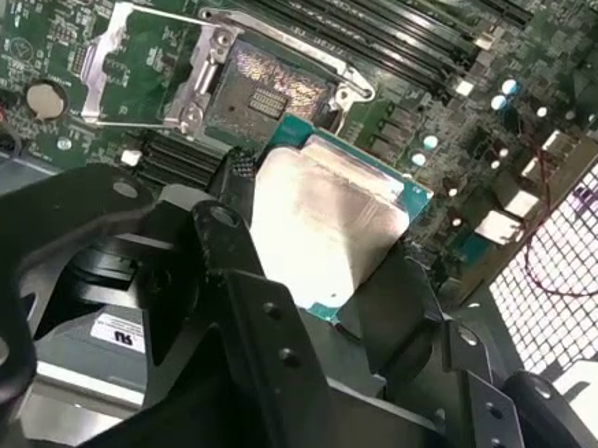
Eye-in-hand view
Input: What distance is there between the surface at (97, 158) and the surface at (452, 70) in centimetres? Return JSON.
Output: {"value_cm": 20.8}
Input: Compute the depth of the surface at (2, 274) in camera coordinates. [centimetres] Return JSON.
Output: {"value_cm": 6.9}
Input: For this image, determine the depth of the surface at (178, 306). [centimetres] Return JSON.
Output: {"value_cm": 10.3}
